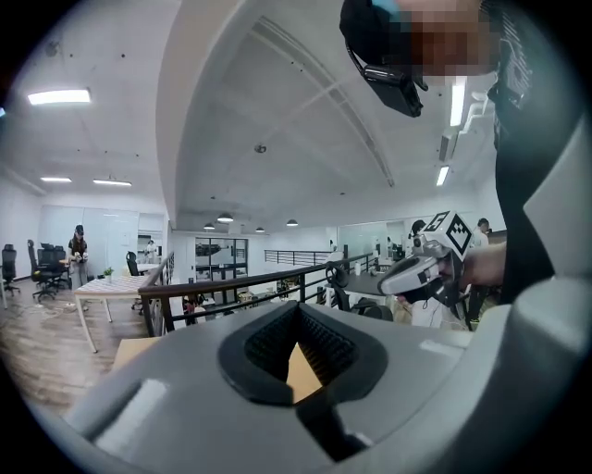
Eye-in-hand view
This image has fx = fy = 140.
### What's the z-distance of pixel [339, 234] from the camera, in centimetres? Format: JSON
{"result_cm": 609}

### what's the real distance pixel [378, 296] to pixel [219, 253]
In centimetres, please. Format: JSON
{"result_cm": 791}

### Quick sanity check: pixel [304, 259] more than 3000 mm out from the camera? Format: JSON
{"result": true}

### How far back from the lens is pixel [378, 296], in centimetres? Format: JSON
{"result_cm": 139}

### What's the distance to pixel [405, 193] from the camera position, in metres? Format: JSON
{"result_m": 4.30}

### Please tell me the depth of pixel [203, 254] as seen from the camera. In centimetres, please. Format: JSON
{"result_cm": 690}

